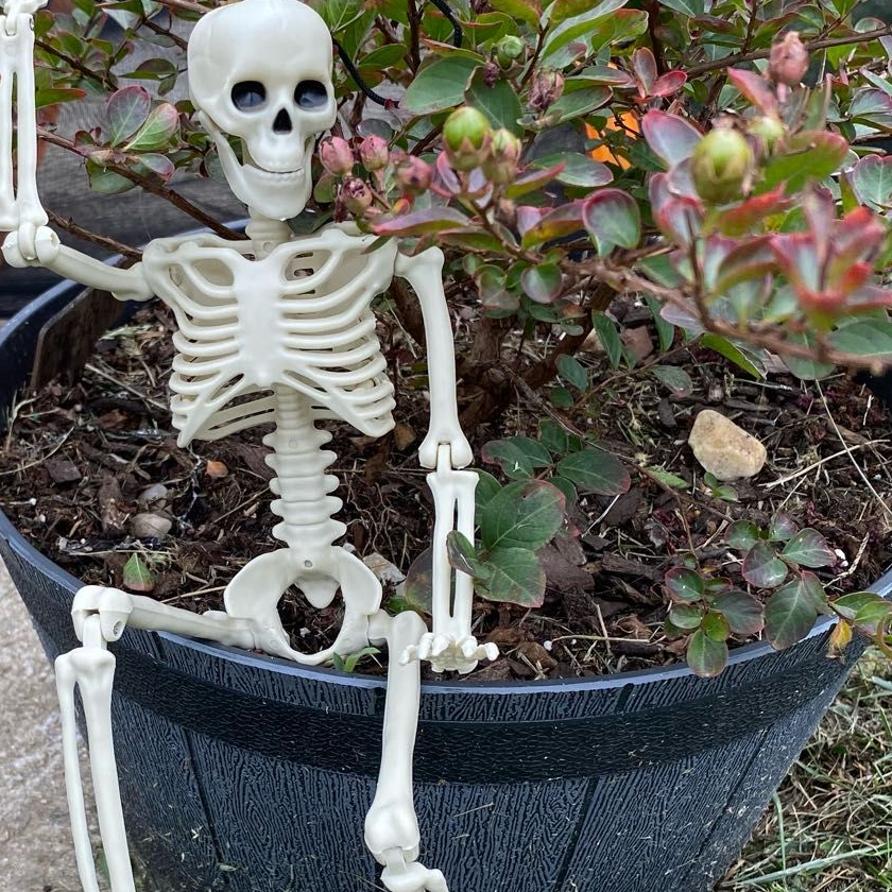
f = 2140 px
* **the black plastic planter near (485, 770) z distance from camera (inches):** 29.9
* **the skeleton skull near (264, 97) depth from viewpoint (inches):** 27.0
